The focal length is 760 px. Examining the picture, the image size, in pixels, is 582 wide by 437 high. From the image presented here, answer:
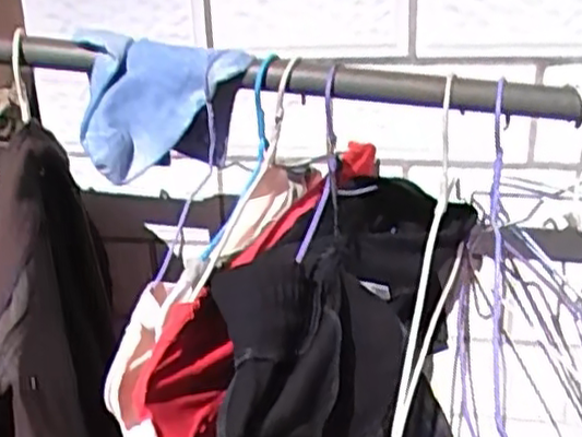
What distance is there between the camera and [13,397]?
0.49 metres

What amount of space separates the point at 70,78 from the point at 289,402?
17.86 inches

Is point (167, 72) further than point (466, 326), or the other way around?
point (466, 326)

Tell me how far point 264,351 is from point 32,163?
267 millimetres

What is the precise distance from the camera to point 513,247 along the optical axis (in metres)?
0.80

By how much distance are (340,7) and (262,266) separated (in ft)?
1.10

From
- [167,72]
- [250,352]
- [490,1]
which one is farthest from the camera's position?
[490,1]

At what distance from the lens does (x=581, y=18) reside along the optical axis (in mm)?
723

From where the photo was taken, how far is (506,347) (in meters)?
0.88

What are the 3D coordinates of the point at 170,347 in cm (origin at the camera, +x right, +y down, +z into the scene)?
(-8.1, 8.7, 50.7)

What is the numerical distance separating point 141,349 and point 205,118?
19.3 centimetres

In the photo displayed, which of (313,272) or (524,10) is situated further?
(524,10)

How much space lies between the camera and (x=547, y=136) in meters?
0.76

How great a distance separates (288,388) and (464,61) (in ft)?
1.33

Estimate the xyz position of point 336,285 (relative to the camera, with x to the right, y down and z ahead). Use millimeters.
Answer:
(35, 52, 583)

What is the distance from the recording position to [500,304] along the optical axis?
850 millimetres

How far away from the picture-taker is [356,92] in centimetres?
57.6

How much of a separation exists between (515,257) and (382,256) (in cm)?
18.7

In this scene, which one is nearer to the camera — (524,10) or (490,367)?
(524,10)

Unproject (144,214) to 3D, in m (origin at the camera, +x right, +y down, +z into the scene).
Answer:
(-0.172, -0.004, 0.882)

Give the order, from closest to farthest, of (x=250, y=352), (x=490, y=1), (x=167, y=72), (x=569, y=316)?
1. (x=250, y=352)
2. (x=167, y=72)
3. (x=490, y=1)
4. (x=569, y=316)

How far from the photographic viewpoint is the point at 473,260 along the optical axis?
848mm

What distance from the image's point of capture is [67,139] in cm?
85.6
